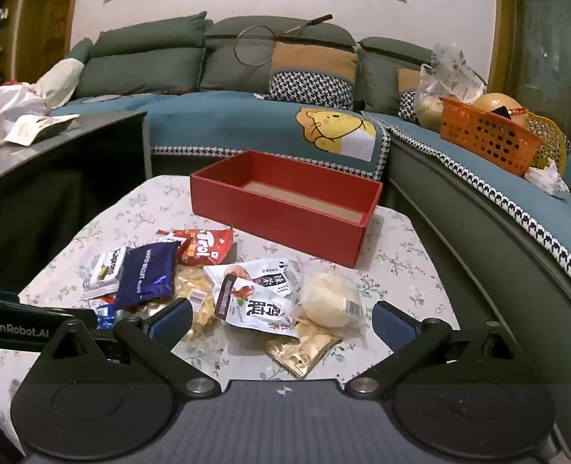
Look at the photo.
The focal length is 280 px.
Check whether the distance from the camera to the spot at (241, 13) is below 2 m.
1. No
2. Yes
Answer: 2
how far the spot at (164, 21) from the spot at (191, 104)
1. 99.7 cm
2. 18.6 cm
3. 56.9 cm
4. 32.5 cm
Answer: 1
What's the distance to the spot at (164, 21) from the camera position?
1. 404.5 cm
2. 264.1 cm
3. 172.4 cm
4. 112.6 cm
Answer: 4
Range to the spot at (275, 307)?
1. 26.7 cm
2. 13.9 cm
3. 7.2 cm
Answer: 1
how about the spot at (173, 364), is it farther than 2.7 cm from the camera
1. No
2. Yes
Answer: 2
